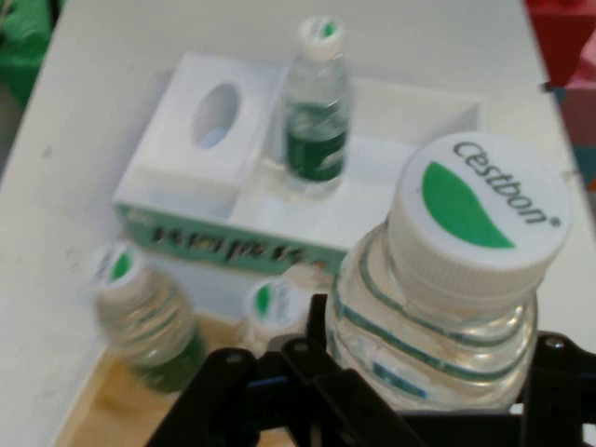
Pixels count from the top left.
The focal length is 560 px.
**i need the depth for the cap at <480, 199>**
About 11.6 centimetres.

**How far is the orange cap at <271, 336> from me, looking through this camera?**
Not visible.

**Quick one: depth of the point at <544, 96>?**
About 65.2 centimetres.

